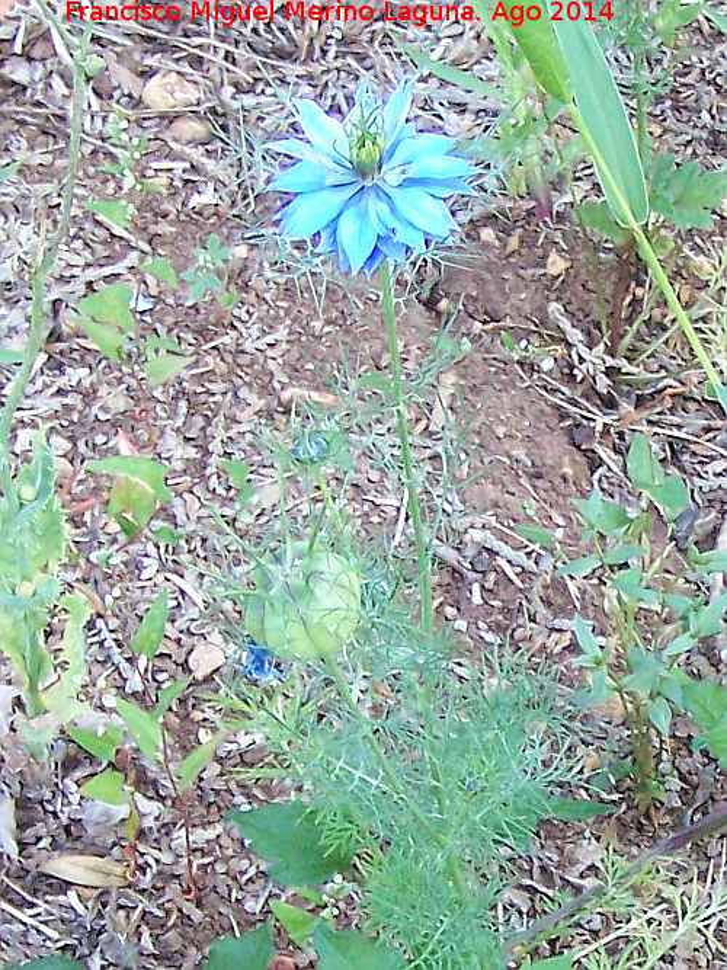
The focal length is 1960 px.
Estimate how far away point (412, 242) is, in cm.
36.4
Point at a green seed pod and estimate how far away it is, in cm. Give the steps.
Location: (304, 602)
Opposite edges: (263, 646), (345, 559)
Apparent size = √((345 - 263)² + (646 - 559)²) = 120 px
Physical size ≈ 2.3 cm
Depth = focal length · physical size / apparent size = 1960 · 2.3 / 120 = 37.6 cm
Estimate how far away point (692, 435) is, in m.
0.561
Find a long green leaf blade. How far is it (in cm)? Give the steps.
Location: (604, 122)
Opposite edges: (548, 0), (639, 224)
Apparent size = √((639 - 548)² + (224 - 0)²) = 242 px
Physical size ≈ 5.2 cm
Depth = focal length · physical size / apparent size = 1960 · 5.2 / 242 = 42.1 cm
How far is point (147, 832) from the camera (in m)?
0.489
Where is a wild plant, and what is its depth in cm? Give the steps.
Location: (144, 742)
Opposite edges: (159, 594), (191, 893)
Apparent size = √((191 - 159)² + (893 - 594)²) = 301 px
Physical size ≈ 7.1 cm
Depth = focal length · physical size / apparent size = 1960 · 7.1 / 301 = 46.2 cm
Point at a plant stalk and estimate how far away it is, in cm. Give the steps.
Location: (406, 451)
Opposite edges: (383, 262), (429, 634)
Apparent size = √((429 - 383)² + (634 - 262)²) = 375 px
Physical size ≈ 7.5 cm
Depth = focal length · physical size / apparent size = 1960 · 7.5 / 375 = 39.2 cm
